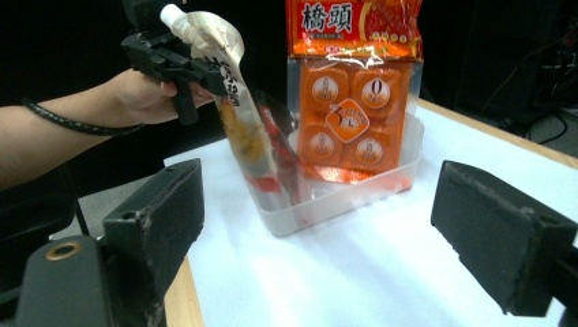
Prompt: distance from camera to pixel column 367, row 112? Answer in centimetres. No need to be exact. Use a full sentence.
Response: The camera is separated from pixel column 367, row 112 by 40 cm.

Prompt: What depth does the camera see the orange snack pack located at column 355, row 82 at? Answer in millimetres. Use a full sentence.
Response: The estimated depth of the orange snack pack located at column 355, row 82 from the camera is 392 mm.

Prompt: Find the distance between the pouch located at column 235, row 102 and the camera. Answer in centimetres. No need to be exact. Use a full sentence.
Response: Seen from the camera, the pouch located at column 235, row 102 lies at a depth of 24 cm.

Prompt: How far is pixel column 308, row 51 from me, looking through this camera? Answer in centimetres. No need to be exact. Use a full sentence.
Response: Pixel column 308, row 51 lies at roughly 40 cm from the camera.

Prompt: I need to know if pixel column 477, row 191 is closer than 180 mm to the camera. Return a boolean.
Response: True

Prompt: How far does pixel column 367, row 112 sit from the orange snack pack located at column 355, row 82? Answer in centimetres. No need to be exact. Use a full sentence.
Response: The segment joining the orange snack pack located at column 355, row 82 and pixel column 367, row 112 has a length of 4 cm.

